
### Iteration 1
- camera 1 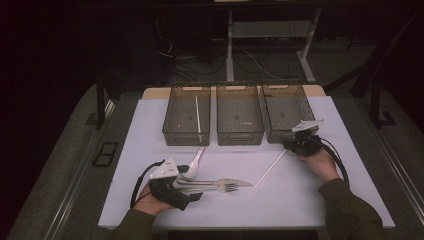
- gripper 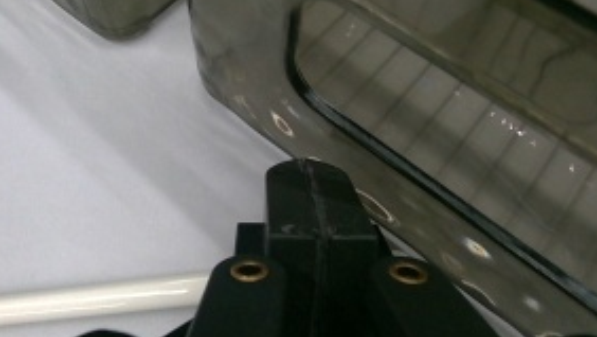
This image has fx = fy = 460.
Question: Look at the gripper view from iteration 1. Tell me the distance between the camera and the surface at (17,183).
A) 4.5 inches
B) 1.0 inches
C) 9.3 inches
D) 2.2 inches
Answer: A)


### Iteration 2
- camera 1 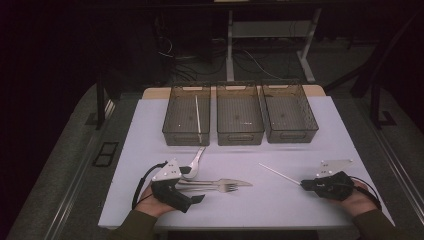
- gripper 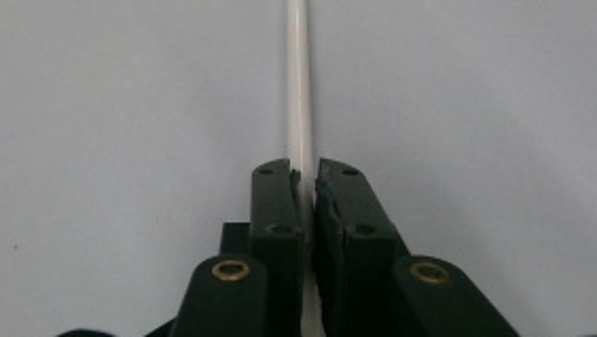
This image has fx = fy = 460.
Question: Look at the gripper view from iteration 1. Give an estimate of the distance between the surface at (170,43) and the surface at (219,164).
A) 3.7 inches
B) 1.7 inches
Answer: B)

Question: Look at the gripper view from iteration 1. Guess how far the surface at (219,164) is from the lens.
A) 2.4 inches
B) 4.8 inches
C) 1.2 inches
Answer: B)

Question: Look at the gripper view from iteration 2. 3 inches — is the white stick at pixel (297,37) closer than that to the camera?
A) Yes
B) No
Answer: B)

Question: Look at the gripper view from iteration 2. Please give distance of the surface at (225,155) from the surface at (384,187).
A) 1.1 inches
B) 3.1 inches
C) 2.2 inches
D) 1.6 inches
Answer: D)

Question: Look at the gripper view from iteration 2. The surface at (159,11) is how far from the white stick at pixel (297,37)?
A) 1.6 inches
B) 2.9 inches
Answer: A)

